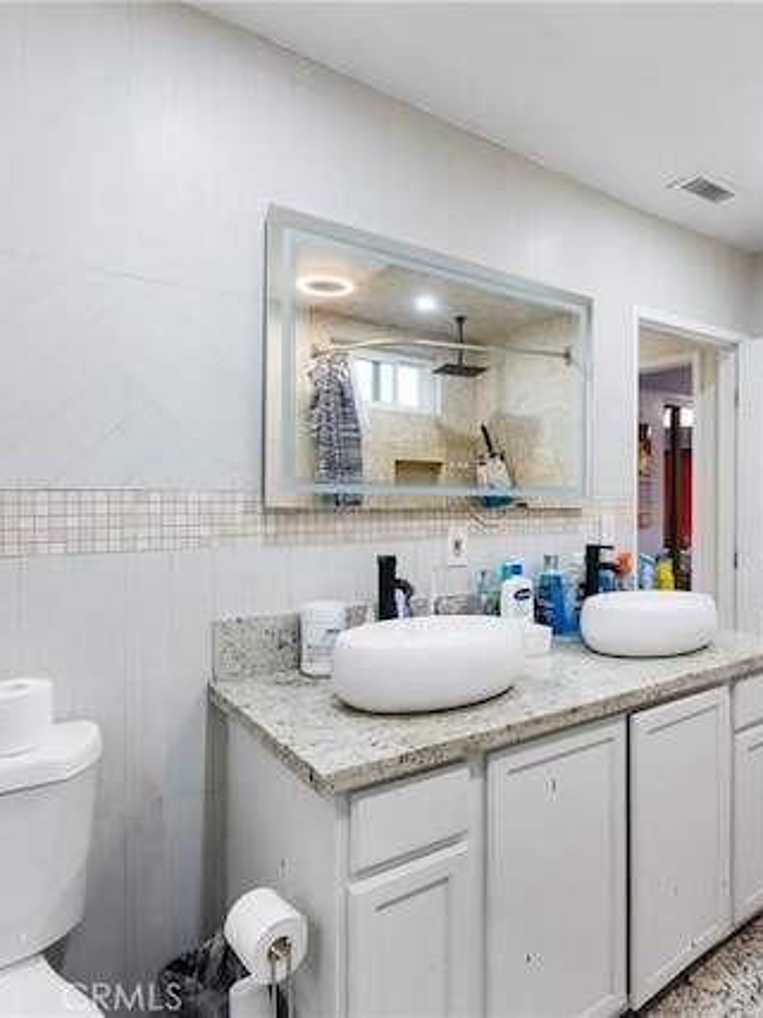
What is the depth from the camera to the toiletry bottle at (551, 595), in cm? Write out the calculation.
Opposite edges: (545, 554), (564, 634)
Real span parallel to the image plane: about 25.1 cm
Span in the image = sqrt((564 - 545)^2 + (634 - 554)^2) = 82 px
Focal length: about 650 px
Depth = focal length * real span / span in the image = 650 * 25.1 / 82 = 199.0 cm
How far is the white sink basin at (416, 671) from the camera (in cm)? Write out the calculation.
Opposite edges: (329, 672), (525, 657)
Real span parallel to the image plane: about 37.7 cm
Span in the image = sqrt((525 - 329)^2 + (672 - 657)^2) = 197 px
Depth = focal length * real span / span in the image = 650 * 37.7 / 197 = 124.4 cm
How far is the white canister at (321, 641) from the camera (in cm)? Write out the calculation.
Opposite edges: (322, 600), (322, 677)
Real span parallel to the image plane: about 18.2 cm
Span in the image = 677 - 600 = 77 px
Depth = focal length * real span / span in the image = 650 * 18.2 / 77 = 153.6 cm
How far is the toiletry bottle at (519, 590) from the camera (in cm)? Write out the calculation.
Opposite edges: (516, 559), (516, 620)
Real span parallel to the image plane: about 17.5 cm
Span in the image = 620 - 559 = 61 px
Depth = focal length * real span / span in the image = 650 * 17.5 / 61 = 186.5 cm
